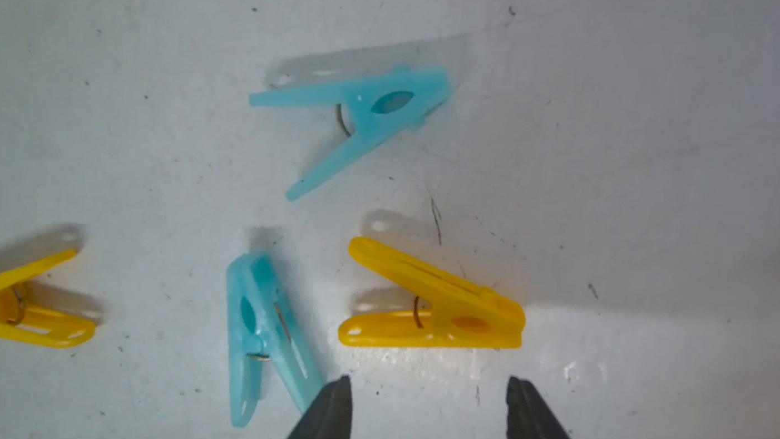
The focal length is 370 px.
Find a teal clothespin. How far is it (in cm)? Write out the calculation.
Position in the image: (266, 335)
Edges: (229, 341), (304, 337)
Apparent size = sqrt((304 - 229)**2 + (341 - 337)**2) = 75 px
Actual size ~ 2.4 cm
Distance = focal length * actual size / apparent size = 370 * 2.4 / 75 = 11.8 cm
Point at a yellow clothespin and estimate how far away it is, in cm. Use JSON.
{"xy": [469, 319], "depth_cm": 11.1}
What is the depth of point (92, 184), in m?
0.123
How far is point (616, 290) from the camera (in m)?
0.114
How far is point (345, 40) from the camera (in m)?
0.108
